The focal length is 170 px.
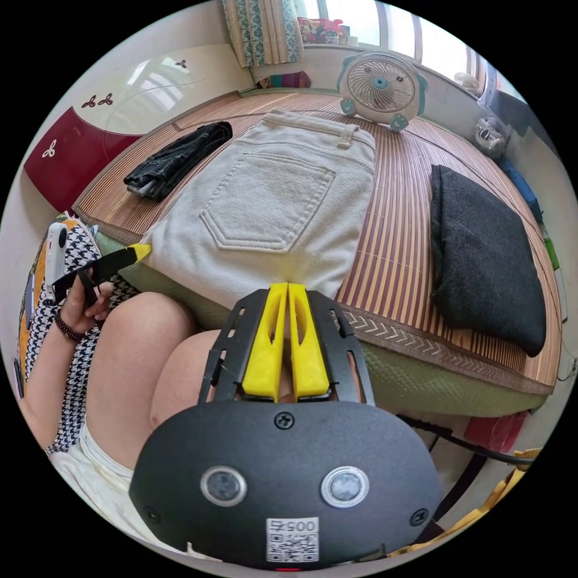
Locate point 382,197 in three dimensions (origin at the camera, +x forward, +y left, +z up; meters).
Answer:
(0.217, -0.143, 0.148)

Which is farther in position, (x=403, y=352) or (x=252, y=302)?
(x=403, y=352)

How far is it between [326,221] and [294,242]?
4.3 centimetres

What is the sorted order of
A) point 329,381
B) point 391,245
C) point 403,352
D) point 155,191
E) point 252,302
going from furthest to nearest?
point 155,191
point 391,245
point 403,352
point 252,302
point 329,381

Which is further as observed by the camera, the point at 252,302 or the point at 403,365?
the point at 403,365

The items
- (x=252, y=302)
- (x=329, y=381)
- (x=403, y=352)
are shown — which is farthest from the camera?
(x=403, y=352)

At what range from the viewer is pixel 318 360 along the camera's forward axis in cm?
7.0

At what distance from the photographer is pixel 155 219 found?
26.5 centimetres

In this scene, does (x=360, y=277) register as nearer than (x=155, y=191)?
Yes

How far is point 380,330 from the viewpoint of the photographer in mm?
165

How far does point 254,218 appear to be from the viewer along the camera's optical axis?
171mm

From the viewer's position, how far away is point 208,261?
0.175 meters

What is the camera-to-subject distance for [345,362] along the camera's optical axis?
0.068 meters

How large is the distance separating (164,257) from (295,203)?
182mm

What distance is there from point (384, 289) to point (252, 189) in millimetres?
197

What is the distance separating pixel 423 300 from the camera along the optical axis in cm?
16.6

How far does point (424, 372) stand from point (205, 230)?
0.310 metres

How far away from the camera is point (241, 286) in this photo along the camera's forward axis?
170 mm

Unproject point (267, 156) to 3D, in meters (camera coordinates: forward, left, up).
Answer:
(0.185, 0.032, 0.184)

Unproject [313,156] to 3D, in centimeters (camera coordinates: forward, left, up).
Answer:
(17.8, -3.0, 17.6)

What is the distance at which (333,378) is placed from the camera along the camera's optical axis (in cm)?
6.2

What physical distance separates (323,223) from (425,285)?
0.147 meters

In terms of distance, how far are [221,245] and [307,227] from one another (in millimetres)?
94
